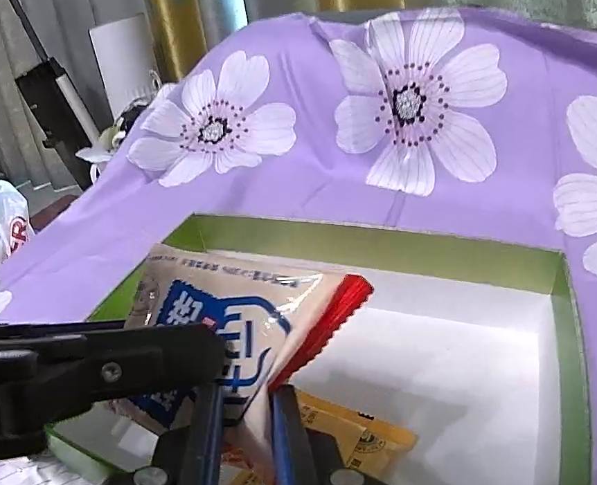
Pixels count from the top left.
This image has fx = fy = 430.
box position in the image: <565, 392>
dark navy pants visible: N
